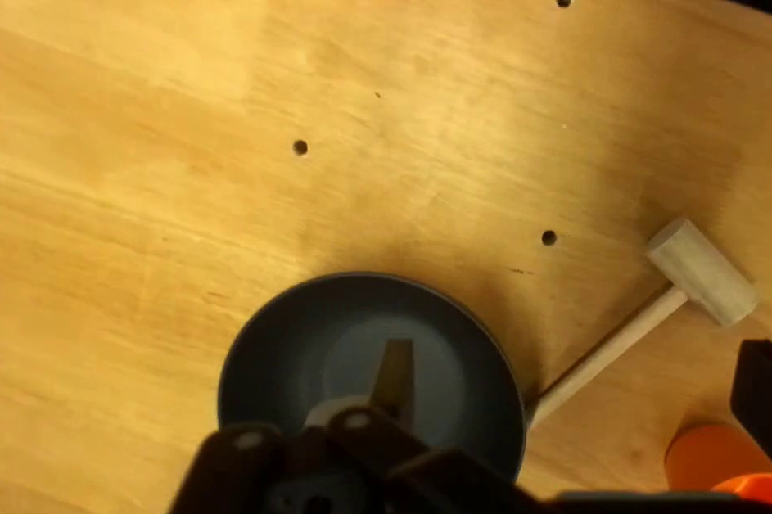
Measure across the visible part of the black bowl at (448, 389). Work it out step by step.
Physical size ≈ 15.5 cm
Opposite edges: (237, 338), (517, 389)
Size in pixels = √((517 − 237)² + (389 − 338)²) = 285 px
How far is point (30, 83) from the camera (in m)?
0.377
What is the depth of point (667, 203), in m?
0.350
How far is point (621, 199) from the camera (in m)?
0.352
